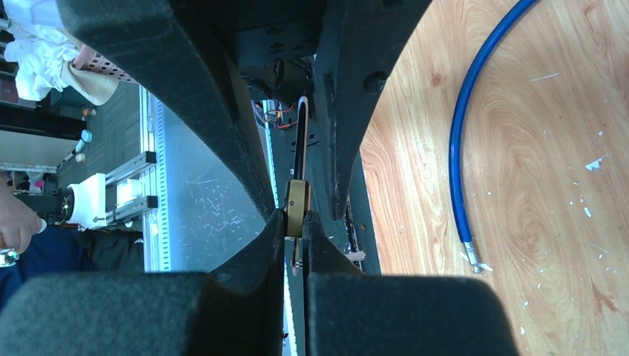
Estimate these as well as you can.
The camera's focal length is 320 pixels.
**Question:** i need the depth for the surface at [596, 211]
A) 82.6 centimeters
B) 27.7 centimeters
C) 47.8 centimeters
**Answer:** B)

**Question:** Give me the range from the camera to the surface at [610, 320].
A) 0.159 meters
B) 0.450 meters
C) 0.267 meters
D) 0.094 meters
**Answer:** C)

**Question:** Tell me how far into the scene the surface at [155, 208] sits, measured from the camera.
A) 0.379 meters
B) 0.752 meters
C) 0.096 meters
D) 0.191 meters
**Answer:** B)

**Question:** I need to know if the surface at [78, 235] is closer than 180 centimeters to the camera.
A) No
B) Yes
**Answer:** B)

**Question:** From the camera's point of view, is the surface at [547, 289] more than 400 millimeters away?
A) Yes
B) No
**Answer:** B)

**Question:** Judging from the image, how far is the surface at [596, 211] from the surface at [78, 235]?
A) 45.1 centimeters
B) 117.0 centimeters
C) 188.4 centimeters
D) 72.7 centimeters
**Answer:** B)

